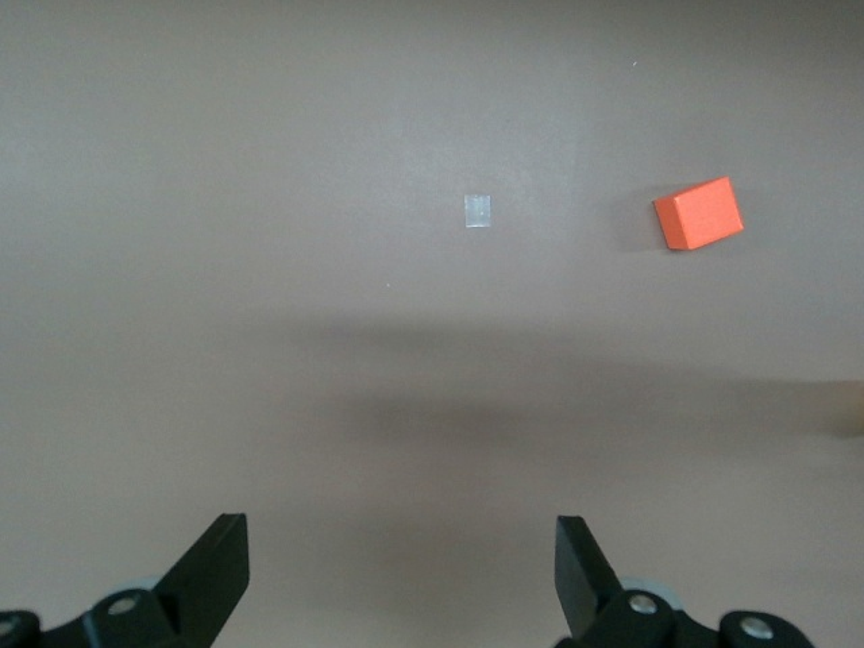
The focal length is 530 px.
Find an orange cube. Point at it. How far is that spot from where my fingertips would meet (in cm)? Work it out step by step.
Where the fingertips would meet: pixel (403, 527), depth ≈ 16.4 cm
Orange cube: pixel (699, 215), depth ≈ 45.1 cm
Ahead = object depth − fingertip depth = 45.1 − 16.4 = 28.7 cm
Right of the fingertips ≈ 23.9 cm
Down from the fingertips ≈ -16.2 cm
Total distance = √(ahead² + right² + down²) = √(28.7² + 23.9² + (-16.2)²) = 40.7 cm
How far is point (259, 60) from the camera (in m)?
0.491
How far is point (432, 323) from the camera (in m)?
0.526
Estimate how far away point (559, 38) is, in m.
0.476
